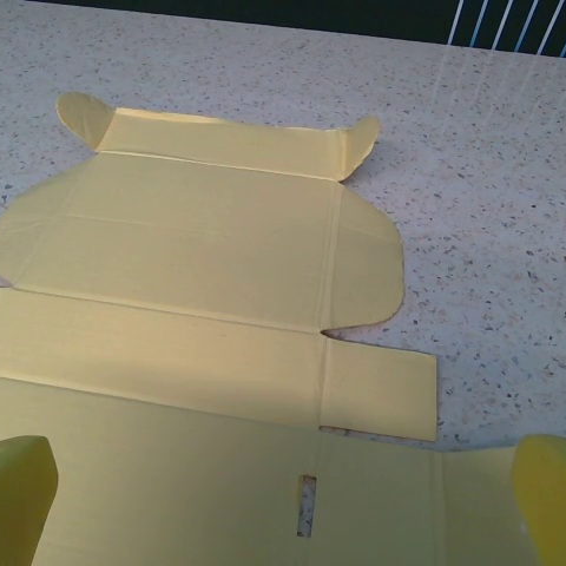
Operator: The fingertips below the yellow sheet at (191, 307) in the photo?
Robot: Yes.
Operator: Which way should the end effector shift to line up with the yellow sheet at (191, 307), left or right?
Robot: That's left.
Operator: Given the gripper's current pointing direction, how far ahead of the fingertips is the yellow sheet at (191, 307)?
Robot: That'd be 11.8 cm.
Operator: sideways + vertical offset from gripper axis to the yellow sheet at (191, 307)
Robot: Move the gripper 4.0 cm left and 3.0 cm down.
